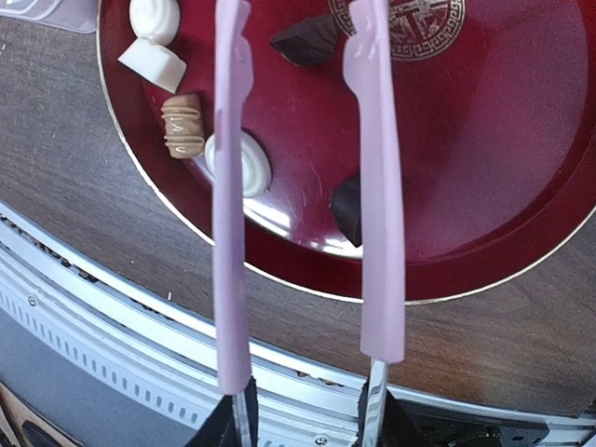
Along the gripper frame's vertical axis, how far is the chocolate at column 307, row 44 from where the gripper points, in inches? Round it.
Move 4 inches up.
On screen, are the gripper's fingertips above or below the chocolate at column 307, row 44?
In the picture, the gripper's fingertips are below the chocolate at column 307, row 44.
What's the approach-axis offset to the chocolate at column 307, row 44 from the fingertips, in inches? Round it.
Approx. 3 inches.
